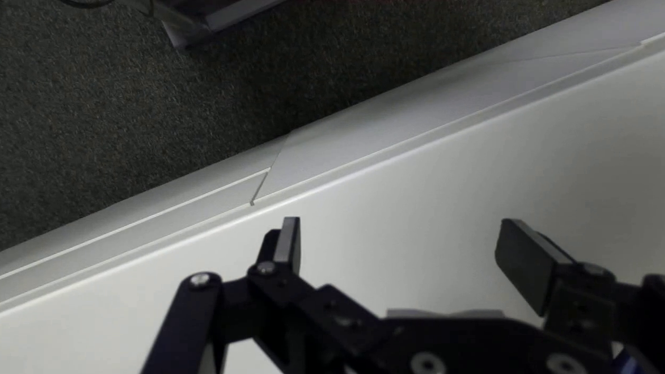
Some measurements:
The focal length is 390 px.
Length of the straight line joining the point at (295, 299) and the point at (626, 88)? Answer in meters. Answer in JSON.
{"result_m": 0.373}
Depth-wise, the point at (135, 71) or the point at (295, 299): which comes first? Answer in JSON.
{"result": "point at (295, 299)"}
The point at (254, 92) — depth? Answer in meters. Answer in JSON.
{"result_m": 1.160}
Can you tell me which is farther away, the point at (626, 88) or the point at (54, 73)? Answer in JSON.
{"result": "point at (54, 73)"}
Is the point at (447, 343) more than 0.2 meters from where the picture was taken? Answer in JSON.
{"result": false}
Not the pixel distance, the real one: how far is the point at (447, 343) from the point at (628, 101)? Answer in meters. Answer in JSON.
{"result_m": 0.360}
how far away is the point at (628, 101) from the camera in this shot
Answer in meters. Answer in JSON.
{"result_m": 0.340}
